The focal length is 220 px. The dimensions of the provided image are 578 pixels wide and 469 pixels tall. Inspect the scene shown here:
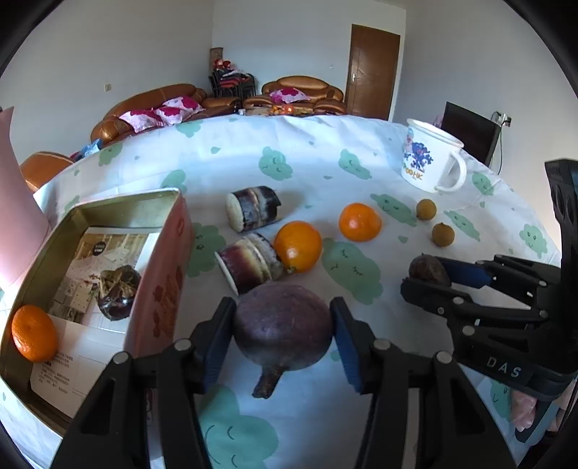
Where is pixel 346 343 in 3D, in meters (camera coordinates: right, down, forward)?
(0.028, 0.042, 0.087)

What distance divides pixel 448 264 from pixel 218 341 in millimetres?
173

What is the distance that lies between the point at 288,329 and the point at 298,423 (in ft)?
0.205

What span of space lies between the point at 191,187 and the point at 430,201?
0.986 feet

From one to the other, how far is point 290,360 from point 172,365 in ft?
0.164

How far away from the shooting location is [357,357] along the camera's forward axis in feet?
0.234

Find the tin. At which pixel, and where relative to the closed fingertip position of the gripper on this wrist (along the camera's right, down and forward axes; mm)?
(159, 202), offset (-112, -75, 45)

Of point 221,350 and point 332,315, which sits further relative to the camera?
point 332,315

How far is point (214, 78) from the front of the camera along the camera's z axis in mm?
2937

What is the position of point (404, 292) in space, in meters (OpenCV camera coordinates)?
(0.086, 0.033, 0.138)

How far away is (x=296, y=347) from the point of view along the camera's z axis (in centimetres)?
8.8

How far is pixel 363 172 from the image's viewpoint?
1.010 ft

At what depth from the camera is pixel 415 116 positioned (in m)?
2.445

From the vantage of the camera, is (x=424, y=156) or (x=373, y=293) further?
(x=424, y=156)

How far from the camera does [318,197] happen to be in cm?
24.9

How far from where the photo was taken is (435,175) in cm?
26.2

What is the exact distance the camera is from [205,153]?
0.914ft

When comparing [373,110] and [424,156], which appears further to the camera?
[373,110]

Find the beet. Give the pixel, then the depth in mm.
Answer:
(284, 326), 90 mm
